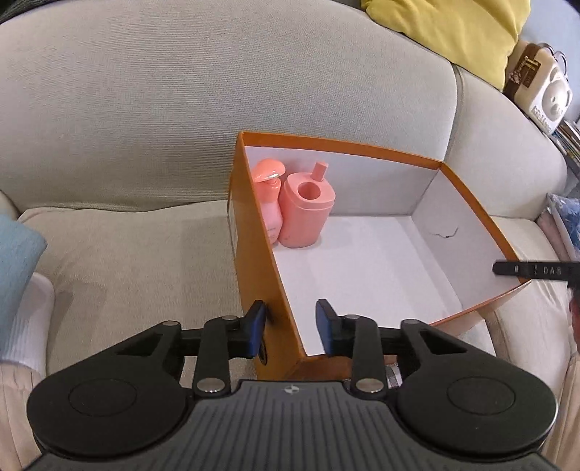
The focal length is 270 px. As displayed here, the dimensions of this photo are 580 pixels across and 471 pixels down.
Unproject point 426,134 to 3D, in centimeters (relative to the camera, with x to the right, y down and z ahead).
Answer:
(22.3, -17.9, 36.4)

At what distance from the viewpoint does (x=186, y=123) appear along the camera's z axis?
280 mm

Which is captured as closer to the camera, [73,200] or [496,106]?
[73,200]

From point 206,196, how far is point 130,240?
115mm

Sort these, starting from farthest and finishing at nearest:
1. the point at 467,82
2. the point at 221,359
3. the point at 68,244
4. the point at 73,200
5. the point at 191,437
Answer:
the point at 467,82 → the point at 73,200 → the point at 68,244 → the point at 221,359 → the point at 191,437

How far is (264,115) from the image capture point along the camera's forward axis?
301 millimetres

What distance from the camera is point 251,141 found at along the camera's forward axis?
240 mm

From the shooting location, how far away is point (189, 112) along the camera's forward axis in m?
0.274

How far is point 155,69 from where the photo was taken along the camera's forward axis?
0.229 m

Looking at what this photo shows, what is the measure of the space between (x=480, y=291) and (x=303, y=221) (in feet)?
0.812

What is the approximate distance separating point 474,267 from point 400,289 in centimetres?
11.0

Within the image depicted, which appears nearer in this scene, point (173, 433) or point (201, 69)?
point (173, 433)

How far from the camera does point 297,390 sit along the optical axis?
0.198 ft

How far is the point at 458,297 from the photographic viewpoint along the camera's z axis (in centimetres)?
31.6

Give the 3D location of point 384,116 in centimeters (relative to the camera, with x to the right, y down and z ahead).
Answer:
(13.7, -18.4, 33.5)

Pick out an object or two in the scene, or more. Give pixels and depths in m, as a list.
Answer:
- sofa (181, 90): 0.255 m
- wider canister (306, 209): 0.265 m
- orange box (250, 253): 0.192 m
- pump bottle (271, 202): 0.261 m

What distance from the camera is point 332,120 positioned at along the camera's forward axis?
1.060 feet

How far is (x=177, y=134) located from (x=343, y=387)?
0.318 meters
